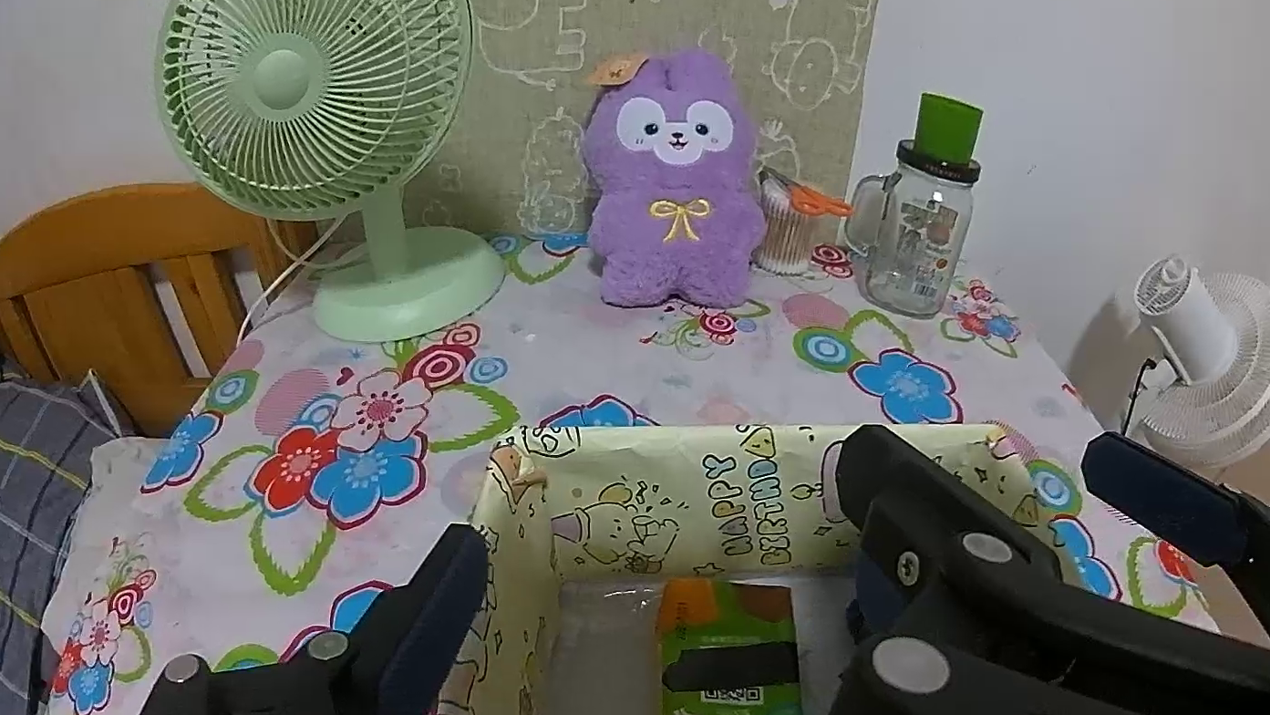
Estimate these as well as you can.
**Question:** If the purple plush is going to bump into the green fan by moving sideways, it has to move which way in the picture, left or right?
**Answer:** left

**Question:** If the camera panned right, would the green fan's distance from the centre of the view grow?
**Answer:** yes

